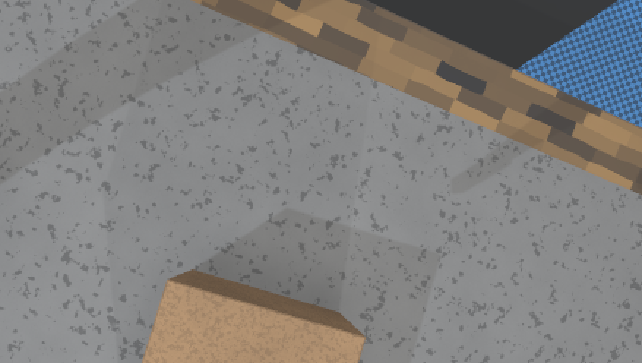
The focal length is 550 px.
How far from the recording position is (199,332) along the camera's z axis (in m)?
0.256

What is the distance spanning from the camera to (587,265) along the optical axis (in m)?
0.384

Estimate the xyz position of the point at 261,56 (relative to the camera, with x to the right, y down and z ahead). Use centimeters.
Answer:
(-4.2, -8.3, 37.5)

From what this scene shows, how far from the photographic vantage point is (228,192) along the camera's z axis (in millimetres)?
362

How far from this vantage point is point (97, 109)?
35.9 centimetres

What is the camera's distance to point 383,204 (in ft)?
1.223

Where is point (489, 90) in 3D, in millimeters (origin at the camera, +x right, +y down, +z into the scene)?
(115, -62, 390)

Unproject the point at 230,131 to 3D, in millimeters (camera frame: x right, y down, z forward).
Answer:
(-62, -33, 367)

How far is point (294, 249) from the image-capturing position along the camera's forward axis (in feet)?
1.190

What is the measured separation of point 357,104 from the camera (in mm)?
379

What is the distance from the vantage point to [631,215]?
15.39 inches

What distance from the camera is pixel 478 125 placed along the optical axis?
15.20 inches
